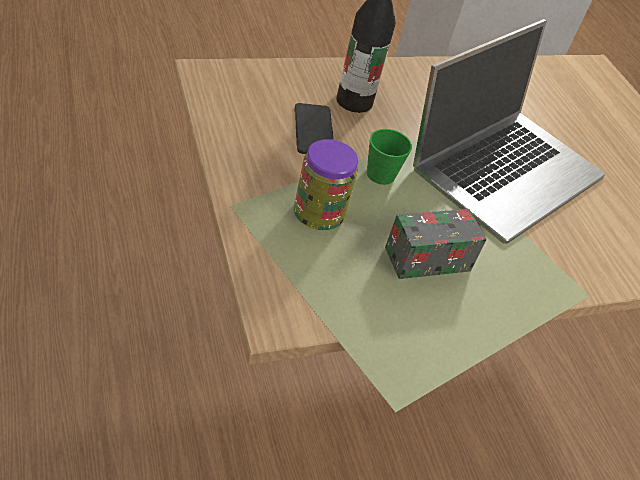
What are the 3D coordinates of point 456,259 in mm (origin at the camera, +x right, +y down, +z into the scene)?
(218, 31, 1161)

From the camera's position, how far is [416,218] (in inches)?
45.10

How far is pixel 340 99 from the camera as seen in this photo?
1.441 meters

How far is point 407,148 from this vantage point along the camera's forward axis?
50.63 inches

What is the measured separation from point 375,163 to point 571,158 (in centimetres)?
43.8

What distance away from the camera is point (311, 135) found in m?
1.355

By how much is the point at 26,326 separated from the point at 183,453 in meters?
0.498

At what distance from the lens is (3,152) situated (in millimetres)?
2098

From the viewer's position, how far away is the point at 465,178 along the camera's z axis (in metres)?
1.342

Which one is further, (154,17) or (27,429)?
(154,17)

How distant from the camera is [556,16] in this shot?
2.216 metres

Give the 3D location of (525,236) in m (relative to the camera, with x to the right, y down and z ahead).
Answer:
(0.363, -0.006, 1.281)

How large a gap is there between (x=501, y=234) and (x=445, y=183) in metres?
0.143

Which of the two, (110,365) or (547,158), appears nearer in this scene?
(547,158)

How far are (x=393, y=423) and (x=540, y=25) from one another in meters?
0.940

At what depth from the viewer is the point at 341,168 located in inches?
44.00

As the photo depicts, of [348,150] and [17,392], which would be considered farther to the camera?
[17,392]
